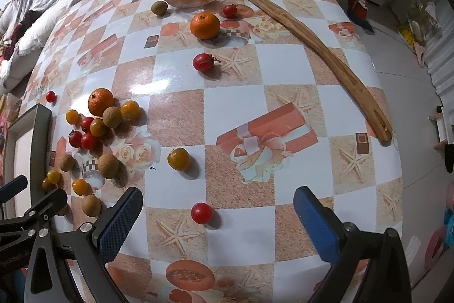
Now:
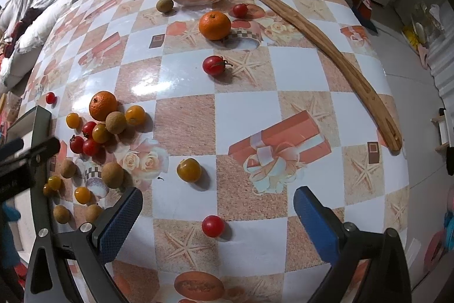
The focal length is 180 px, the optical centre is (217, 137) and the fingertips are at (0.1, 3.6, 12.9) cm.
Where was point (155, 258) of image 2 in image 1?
[147, 247]
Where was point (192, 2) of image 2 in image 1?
[184, 4]
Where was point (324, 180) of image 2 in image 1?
[311, 169]
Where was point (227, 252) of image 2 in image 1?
[216, 241]
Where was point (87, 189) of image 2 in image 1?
[84, 181]
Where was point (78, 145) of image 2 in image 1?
[77, 139]
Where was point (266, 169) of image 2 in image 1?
[252, 158]
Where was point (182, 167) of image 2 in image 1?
[172, 156]
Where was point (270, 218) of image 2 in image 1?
[257, 206]
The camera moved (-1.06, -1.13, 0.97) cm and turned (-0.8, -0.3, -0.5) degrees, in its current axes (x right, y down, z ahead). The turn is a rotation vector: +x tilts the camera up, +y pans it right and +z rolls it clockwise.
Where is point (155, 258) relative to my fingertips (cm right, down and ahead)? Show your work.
Match in image 1: (147, 247)
Lens distortion: too large to triangulate
Depth ≈ 14.9 cm
Right of the camera ≈ -6.4 cm
Down from the camera ≈ 12.6 cm
From the fingertips = (right, down, depth) − fingertips = (-6.4, 12.6, 14.9) − (0.1, 3.6, 12.9) = (-6.5, 9.0, 2.0) cm
Is that point where the fingertips would close? no
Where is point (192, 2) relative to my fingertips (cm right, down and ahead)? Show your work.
Match in image 1: (184, 4)
Lens distortion: too large to triangulate
Depth ≈ 20.6 cm
Right of the camera ≈ -3.7 cm
Down from the camera ≈ -19.7 cm
From the fingertips = (right, down, depth) − fingertips = (-3.7, -19.7, 20.6) − (0.1, 3.6, 12.9) = (-3.8, -23.3, 7.7) cm
Is that point where the fingertips would close? no
